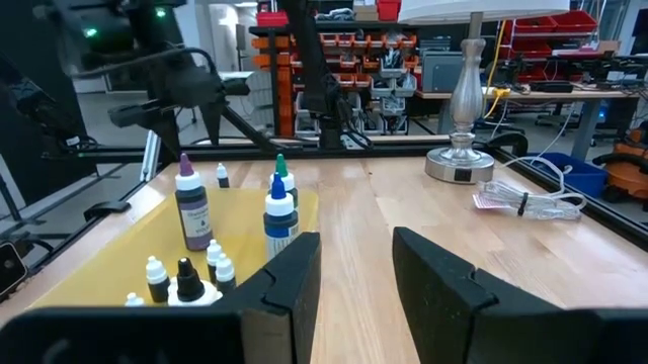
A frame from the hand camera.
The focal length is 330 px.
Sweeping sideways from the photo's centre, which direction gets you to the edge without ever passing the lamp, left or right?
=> left
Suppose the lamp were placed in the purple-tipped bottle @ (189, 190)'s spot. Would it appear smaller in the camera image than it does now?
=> no
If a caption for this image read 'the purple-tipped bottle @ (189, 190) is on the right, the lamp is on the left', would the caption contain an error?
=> yes
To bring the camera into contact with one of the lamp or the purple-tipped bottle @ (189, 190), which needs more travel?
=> the lamp
